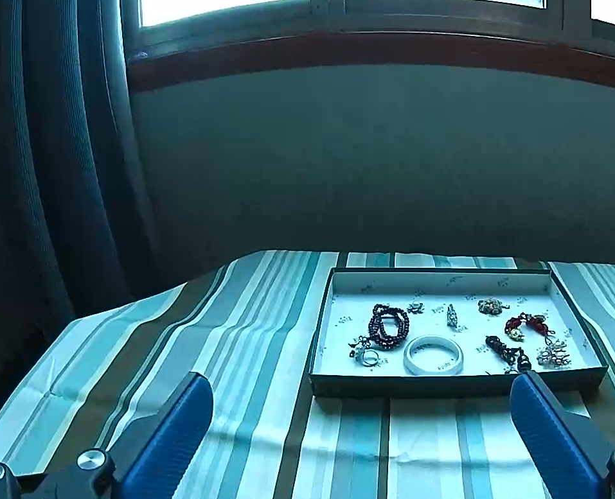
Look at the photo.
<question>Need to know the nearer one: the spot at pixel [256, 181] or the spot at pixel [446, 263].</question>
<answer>The spot at pixel [446, 263].</answer>
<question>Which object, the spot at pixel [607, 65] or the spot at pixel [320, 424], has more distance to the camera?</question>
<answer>The spot at pixel [607, 65].</answer>
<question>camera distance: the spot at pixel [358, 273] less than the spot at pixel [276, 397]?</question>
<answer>Nope.</answer>
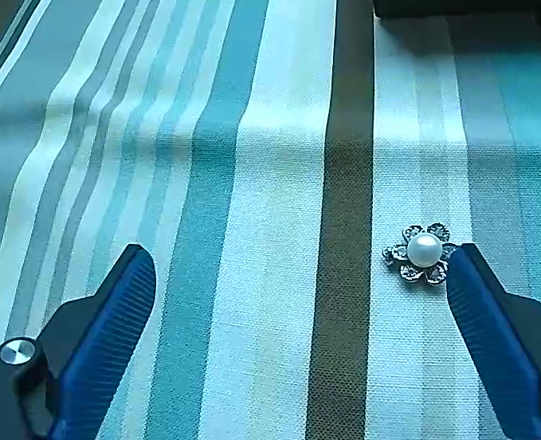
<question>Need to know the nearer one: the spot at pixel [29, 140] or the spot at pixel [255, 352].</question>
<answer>The spot at pixel [255, 352].</answer>
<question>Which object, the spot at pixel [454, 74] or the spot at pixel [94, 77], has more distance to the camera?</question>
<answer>The spot at pixel [94, 77].</answer>
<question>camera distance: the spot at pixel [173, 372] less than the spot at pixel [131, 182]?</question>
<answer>Yep.</answer>
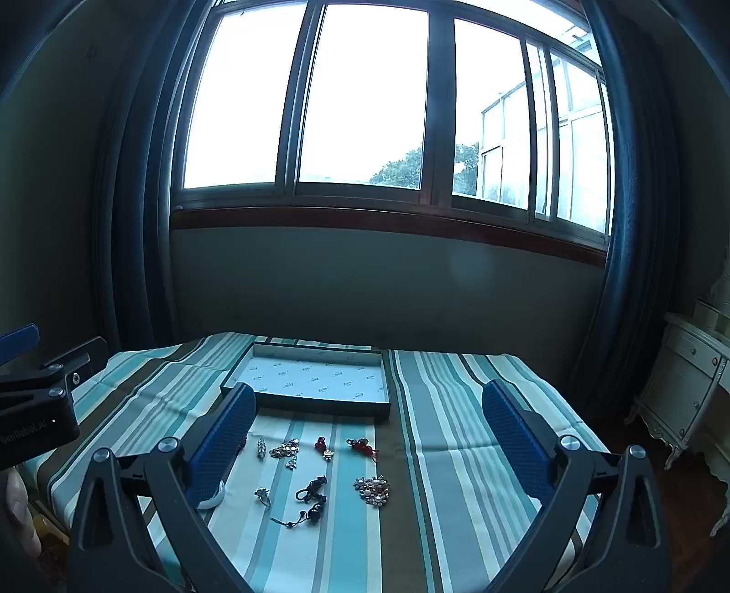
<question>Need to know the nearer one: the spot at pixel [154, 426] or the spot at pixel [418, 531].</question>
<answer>The spot at pixel [418, 531].</answer>
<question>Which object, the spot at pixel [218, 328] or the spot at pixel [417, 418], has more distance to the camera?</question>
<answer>The spot at pixel [218, 328].</answer>
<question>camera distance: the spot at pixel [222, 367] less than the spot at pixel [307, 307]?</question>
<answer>Yep.</answer>
